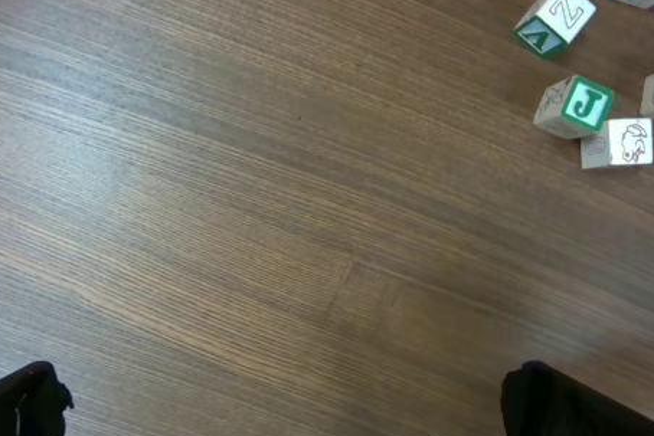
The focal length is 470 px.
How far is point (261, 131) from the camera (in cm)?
32.0
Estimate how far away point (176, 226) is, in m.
0.316
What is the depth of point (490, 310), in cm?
33.3
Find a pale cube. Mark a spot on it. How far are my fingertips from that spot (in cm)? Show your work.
Where the fingertips would meet: pixel (285, 386), depth ~ 9.5 cm
Pale cube: pixel (559, 13), depth ~ 30.4 cm
Forward = object depth - fingertip depth = 30.4 - 9.5 = 20.9 cm
Right of the fingertips ~ 17.8 cm
Down from the fingertips ~ -17.0 cm
Distance = sqrt(forward**2 + right**2 + down**2) = sqrt(20.9**2 + 17.8**2 + (-17.0)**2) = 32.3 cm
